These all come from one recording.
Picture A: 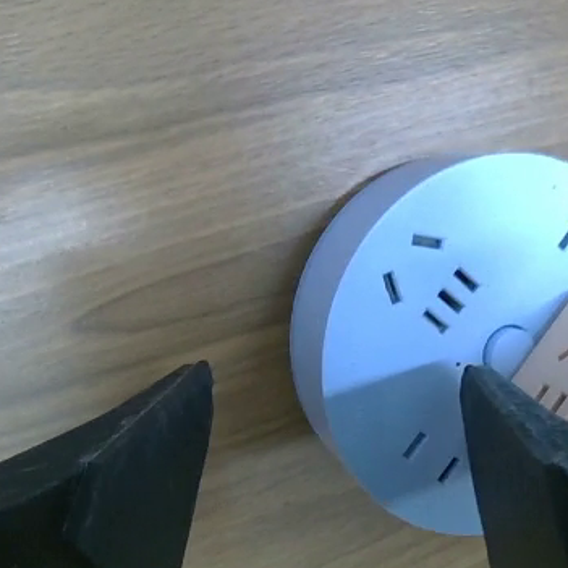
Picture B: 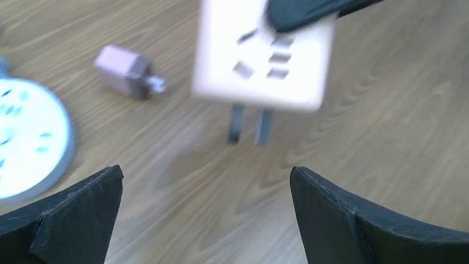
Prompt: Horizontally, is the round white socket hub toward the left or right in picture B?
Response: left

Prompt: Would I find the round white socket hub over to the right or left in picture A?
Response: right

